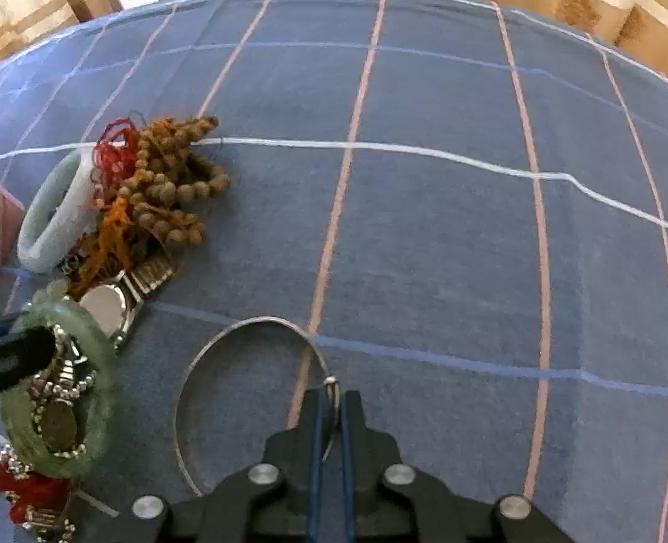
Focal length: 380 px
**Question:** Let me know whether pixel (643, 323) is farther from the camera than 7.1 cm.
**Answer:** yes

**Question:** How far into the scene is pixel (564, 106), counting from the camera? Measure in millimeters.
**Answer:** 177 mm.

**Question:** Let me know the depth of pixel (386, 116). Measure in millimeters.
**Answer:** Looks like 176 mm.

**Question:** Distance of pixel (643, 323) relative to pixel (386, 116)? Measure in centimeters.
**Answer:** Looks like 15.9 cm.

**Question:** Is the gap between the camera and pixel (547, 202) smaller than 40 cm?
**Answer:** yes

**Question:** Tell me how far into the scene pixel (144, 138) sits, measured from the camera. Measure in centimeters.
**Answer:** About 14.4 cm from the camera.

